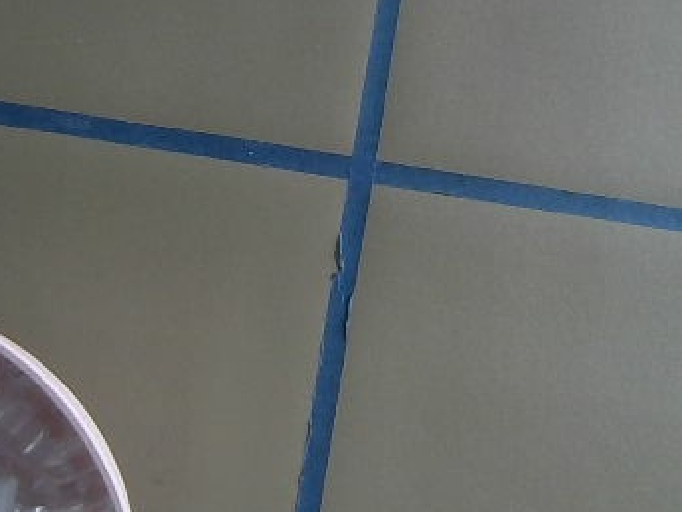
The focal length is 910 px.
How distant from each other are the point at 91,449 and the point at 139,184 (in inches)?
5.13

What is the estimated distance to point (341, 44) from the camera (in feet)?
1.267

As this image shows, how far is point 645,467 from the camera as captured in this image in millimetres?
395

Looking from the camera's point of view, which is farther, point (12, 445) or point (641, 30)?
point (641, 30)

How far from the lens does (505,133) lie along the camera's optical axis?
1.279 ft

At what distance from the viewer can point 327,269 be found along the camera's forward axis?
1.271ft

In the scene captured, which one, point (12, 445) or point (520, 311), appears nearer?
point (12, 445)

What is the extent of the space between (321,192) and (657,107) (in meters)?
0.150

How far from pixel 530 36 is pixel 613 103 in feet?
0.152

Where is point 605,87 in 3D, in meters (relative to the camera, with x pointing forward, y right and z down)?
(0.391, 0.115, -0.073)

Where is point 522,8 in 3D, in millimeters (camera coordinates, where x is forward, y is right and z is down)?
(389, 79, -107)

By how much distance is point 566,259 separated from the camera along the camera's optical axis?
0.392 m

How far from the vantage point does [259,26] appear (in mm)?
384

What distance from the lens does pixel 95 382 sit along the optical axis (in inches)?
15.07

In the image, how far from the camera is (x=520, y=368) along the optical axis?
0.392m

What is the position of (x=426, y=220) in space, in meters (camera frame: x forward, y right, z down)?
(0.389, 0.036, -0.015)

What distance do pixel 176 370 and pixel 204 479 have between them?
4.6cm

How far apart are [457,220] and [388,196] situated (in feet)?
0.102

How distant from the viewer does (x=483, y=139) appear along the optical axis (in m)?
0.390

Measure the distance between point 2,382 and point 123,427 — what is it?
0.066 m
